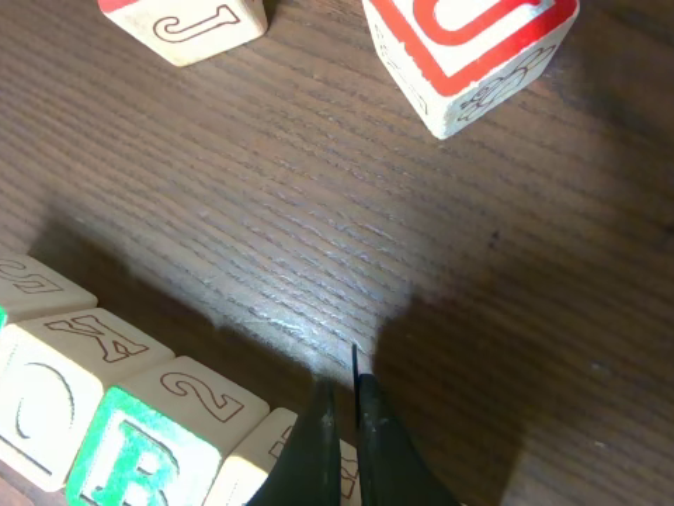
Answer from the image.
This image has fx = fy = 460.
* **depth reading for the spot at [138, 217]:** 5.1 inches
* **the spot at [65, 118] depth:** 5.3 inches
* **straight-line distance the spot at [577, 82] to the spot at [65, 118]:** 5.6 inches
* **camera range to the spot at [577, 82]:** 4.2 inches
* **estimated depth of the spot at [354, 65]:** 4.6 inches
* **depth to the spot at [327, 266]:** 4.7 inches
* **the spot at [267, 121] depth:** 4.8 inches
